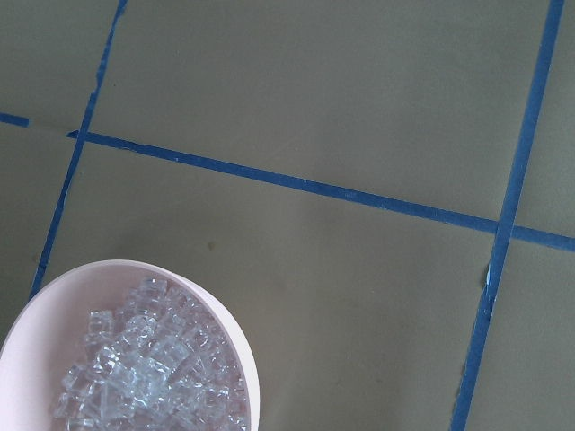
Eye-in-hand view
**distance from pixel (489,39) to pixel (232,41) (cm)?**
22.7

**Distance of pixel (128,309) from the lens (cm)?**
34.3

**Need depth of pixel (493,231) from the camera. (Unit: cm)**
32.1

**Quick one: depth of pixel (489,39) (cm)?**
33.9

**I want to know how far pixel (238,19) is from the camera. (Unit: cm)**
39.9

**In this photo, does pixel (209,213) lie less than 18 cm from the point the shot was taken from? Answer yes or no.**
No

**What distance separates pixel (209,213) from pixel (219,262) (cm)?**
4.7

